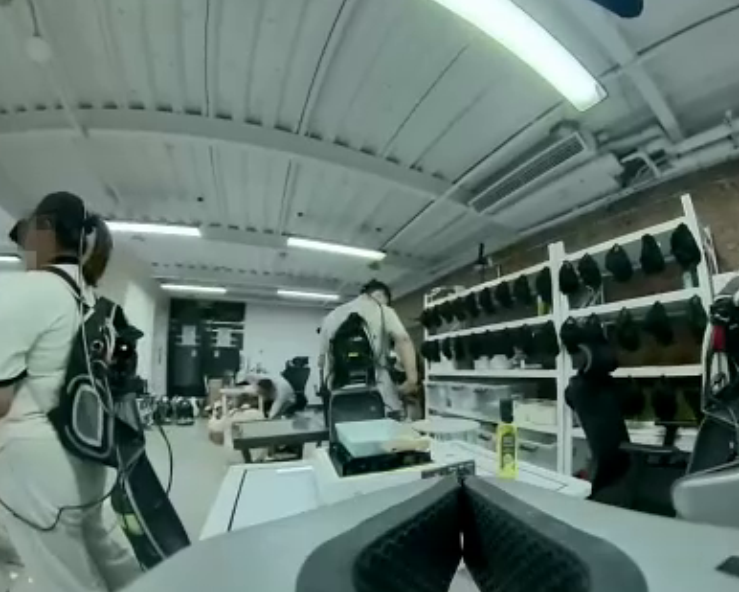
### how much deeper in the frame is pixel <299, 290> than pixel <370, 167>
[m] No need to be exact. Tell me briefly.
About 3.1 metres.

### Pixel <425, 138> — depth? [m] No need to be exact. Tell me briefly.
2.5 metres or so.

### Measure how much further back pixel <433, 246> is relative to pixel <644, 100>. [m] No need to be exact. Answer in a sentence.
Pixel <433, 246> sits 3.5 metres further back.

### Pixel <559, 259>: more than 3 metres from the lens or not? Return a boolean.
False

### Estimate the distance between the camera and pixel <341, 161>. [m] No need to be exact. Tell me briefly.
2.7 metres or so.

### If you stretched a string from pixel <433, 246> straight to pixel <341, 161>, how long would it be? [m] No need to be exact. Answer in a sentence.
I'd say 2.6 metres.

